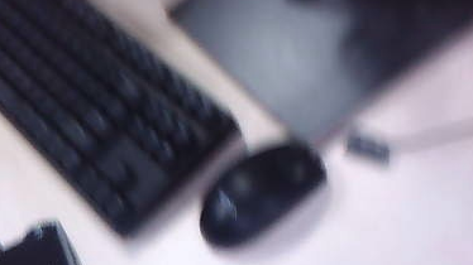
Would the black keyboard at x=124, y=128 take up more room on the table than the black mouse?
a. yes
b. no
a. yes
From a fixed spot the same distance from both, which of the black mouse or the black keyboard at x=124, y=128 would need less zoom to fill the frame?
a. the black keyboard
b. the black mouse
a. the black keyboard
